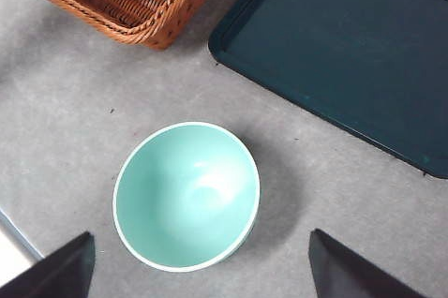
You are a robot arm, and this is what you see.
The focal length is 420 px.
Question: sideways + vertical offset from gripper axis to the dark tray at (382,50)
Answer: Right by 0.162 m, up by 0.012 m.

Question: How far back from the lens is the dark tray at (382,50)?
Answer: Around 0.379 m.

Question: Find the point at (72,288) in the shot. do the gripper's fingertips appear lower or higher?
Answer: Higher.

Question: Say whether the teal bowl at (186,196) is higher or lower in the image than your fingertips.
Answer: Higher.

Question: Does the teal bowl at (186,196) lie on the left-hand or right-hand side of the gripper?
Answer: Left.

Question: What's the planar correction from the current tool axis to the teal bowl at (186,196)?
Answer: Left by 0.013 m, down by 0.110 m.

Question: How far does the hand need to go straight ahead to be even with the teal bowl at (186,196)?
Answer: Around 0.233 m.

